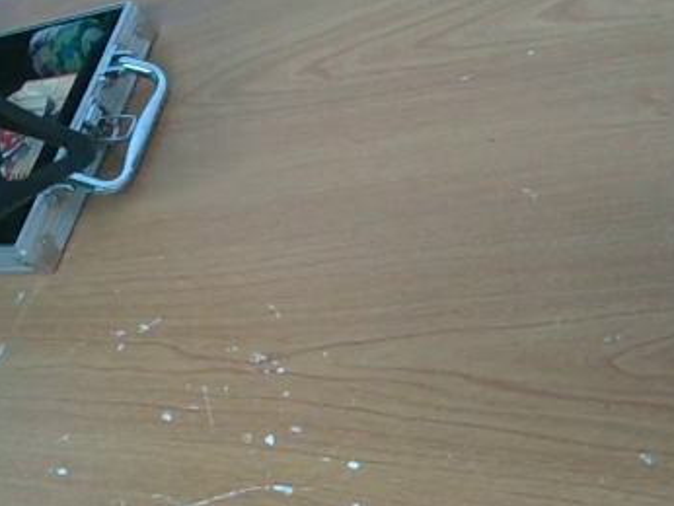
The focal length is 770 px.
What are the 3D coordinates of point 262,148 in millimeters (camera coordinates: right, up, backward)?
(-44, 61, -447)

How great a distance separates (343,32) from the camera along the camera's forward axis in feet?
1.526

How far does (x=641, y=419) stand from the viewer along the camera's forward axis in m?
0.281

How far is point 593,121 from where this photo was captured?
35.2 cm

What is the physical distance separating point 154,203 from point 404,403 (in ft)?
0.724

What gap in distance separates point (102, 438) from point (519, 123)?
0.870 ft

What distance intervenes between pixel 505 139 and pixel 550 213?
50mm

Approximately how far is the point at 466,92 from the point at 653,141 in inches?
3.98

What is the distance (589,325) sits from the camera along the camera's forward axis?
0.307 metres

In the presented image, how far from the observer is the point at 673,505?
0.865ft

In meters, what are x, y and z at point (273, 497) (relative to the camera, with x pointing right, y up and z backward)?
(-0.028, -0.107, -0.334)

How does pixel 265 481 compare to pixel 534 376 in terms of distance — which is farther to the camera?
pixel 265 481

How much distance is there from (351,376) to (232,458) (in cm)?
6.8

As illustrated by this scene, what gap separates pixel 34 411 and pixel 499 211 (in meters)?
0.279

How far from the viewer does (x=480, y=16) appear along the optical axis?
0.419m

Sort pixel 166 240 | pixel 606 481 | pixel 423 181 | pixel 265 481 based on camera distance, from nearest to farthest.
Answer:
pixel 606 481 → pixel 265 481 → pixel 423 181 → pixel 166 240

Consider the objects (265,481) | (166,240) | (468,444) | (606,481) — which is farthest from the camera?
(166,240)

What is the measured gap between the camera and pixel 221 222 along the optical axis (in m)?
0.433

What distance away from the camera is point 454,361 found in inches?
12.85

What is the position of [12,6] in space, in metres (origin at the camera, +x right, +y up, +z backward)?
(-0.305, 0.232, -0.704)

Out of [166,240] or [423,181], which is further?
[166,240]

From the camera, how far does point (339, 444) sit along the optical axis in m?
0.332

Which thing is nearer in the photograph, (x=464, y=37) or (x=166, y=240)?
(x=464, y=37)
